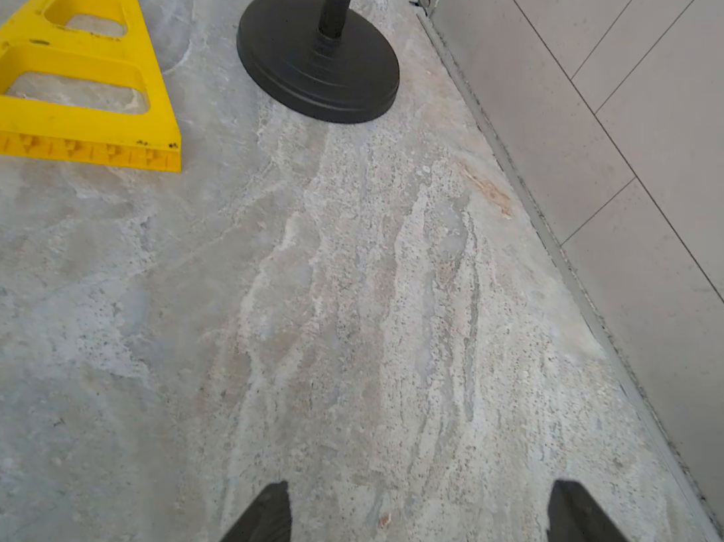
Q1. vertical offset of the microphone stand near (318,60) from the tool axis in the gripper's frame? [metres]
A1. Up 0.056 metres.

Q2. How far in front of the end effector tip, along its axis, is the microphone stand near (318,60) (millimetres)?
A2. ~288 millimetres.

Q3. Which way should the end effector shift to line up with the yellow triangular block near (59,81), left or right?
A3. Left.

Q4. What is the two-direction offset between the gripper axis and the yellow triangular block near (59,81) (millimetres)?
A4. Left 202 millimetres / up 55 millimetres.

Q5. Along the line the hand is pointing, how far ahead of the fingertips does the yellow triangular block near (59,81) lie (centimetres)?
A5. ~19.4 centimetres.

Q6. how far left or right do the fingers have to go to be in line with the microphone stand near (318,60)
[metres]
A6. Left 0.079 metres.

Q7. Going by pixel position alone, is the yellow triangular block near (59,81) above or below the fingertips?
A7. Above.

